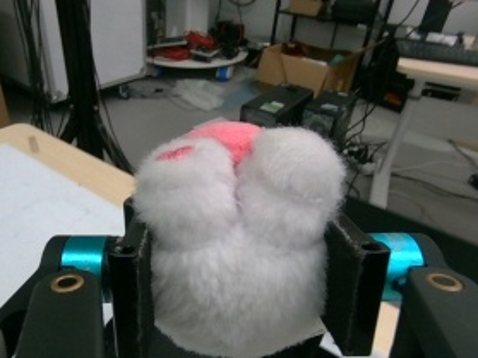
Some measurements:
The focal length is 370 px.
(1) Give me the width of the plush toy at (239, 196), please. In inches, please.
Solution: About 1.7 inches across.
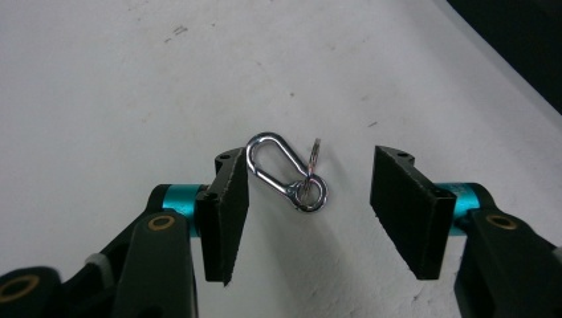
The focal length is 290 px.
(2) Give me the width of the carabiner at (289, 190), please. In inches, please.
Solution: About 0.7 inches across.
